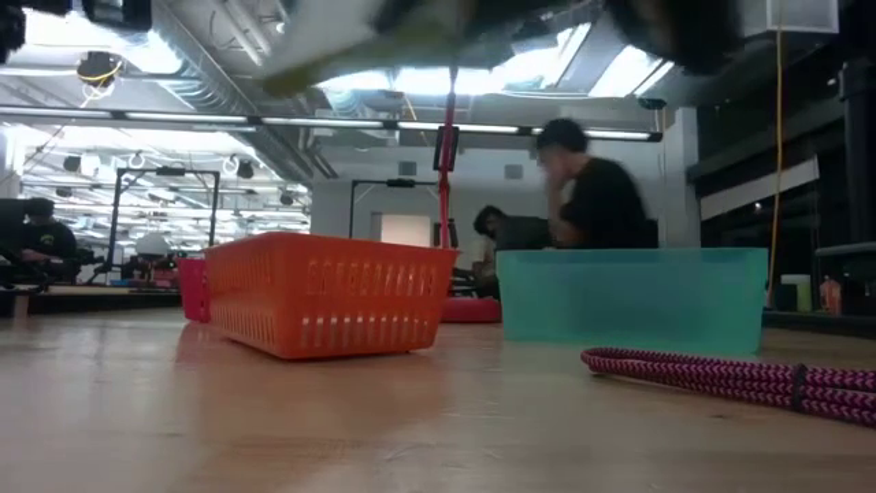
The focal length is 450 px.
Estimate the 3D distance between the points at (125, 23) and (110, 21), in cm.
0.9
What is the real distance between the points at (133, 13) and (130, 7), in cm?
0.3
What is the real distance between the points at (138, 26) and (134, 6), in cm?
2.1
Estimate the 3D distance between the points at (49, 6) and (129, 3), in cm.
6.8
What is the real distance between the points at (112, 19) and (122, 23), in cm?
0.6
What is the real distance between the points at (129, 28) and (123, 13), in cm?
1.9
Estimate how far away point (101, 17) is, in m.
0.287
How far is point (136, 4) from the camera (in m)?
0.312
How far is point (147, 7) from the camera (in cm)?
30.7
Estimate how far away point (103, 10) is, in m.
0.299
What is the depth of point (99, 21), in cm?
28.8
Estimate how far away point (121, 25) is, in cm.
29.5
